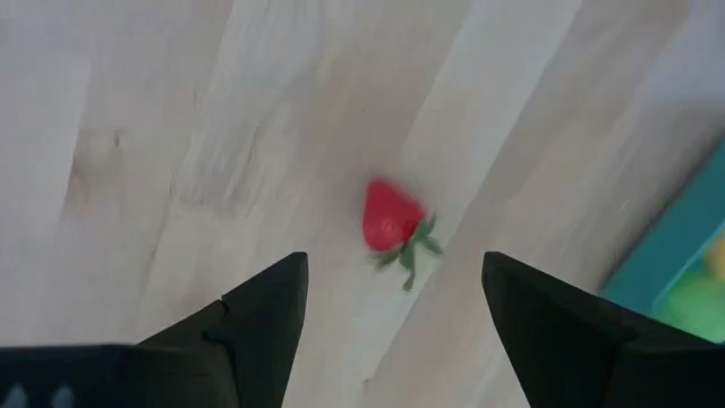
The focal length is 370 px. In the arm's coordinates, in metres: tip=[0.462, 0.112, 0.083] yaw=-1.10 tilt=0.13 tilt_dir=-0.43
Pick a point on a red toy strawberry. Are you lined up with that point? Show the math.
Red toy strawberry: at (392, 219)
Going straight down, the gripper lands at: (375, 216)
Offset right in the picture ≈ 0.008 m
Offset up in the picture ≈ -0.001 m
Picture right, in the arm's axes = (cos(yaw), sin(yaw)) = (cos(-1.10), sin(-1.10)) = (0.454, -0.891)
Picture up, in the arm's axes = (-sin(yaw), cos(yaw)) = (0.891, 0.454)
Move = offset right * picture right + offset up * picture up = 0.008 * (0.454, -0.891) + (-0.001) * (0.891, 0.454) = (0.003, -0.008) m
Goal = tip + move = (0.462, 0.112) + (0.003, -0.008) = (0.465, 0.104) m
Length of the move = sqrt(0.003^2 + (-0.008)^2) = 0.009 m
Lined up (within 0.02 m)? 0.009 < 0.02, so yes
